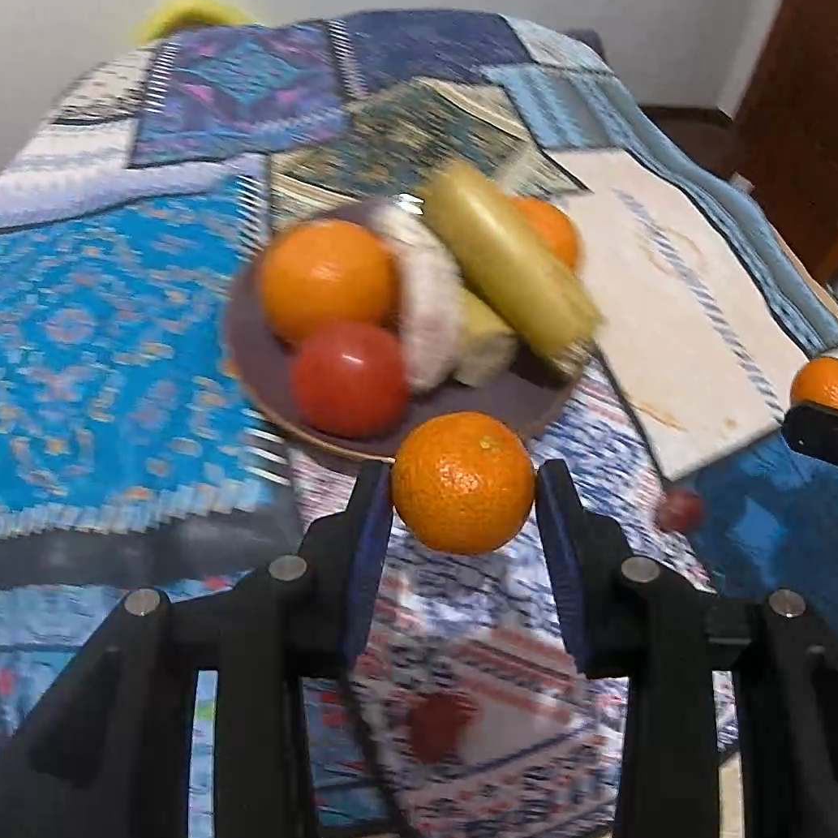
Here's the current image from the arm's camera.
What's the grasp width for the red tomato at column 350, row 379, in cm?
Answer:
I'd put it at 4.8 centimeters.
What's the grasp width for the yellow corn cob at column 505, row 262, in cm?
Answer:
I'd put it at 3.6 centimeters.
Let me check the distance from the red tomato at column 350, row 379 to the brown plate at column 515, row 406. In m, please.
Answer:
That's roughly 0.081 meters.
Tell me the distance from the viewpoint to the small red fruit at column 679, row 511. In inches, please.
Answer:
Its depth is about 8.2 inches.
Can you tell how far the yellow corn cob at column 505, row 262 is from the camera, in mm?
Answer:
That's 217 millimeters.
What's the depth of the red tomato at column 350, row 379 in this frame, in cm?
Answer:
That's 19.1 centimeters.
